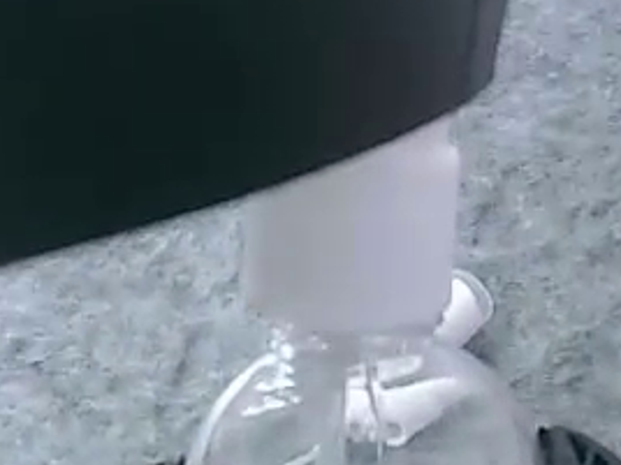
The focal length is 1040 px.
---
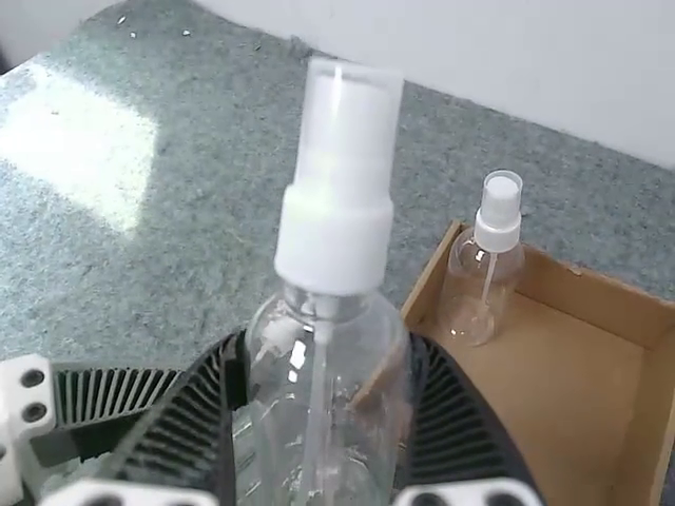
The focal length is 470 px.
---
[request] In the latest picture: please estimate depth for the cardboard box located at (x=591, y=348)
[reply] About 15.7 inches from the camera.
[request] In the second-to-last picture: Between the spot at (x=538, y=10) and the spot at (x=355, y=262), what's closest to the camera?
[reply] The spot at (x=355, y=262) is closer.
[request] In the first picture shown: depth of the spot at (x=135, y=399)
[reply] 12.5 inches, roughly.
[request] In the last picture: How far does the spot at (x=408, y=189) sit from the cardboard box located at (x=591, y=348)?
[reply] Around 9.0 inches.
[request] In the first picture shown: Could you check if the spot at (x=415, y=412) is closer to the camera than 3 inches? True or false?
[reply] False
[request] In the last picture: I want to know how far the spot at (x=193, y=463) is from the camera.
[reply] Roughly 3.4 inches.
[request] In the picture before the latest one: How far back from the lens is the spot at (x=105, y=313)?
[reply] Around 13.7 inches.
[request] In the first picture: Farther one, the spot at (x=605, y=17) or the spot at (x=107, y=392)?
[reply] The more distant is the spot at (x=605, y=17).
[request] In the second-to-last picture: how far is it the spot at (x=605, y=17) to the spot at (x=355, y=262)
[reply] 14.4 inches or so.
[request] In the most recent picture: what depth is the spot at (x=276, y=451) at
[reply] Somewhere near 5.0 inches.
